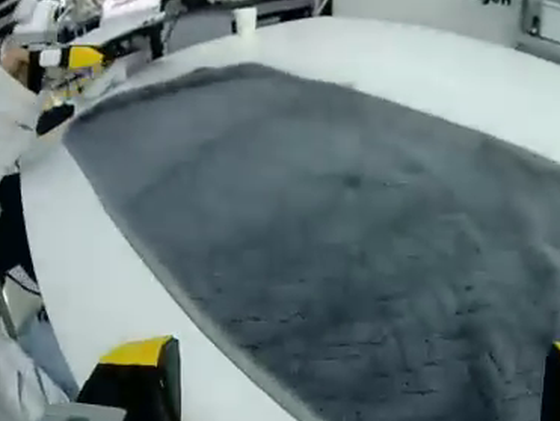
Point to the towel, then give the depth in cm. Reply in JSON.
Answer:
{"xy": [352, 218], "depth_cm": 22.0}

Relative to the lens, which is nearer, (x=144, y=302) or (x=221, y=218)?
(x=144, y=302)

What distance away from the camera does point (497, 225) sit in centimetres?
19.3

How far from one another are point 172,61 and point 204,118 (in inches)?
18.08

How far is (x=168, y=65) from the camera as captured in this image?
680 millimetres

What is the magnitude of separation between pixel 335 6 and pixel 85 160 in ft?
9.85

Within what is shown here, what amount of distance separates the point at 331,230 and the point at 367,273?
0.04 metres

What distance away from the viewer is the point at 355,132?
31.4 cm

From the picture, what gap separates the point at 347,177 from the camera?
0.26 meters

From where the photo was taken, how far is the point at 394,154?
10.84 inches

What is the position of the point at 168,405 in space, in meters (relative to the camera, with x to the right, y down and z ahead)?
(-0.036, 0.056, 0.078)

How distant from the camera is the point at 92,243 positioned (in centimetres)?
23.7

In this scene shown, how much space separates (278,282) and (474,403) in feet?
0.42

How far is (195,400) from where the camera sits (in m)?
0.14

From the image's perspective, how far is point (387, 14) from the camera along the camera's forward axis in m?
2.36

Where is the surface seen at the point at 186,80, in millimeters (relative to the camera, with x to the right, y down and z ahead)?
(-175, -223, 517)

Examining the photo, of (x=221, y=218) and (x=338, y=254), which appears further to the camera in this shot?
(x=221, y=218)
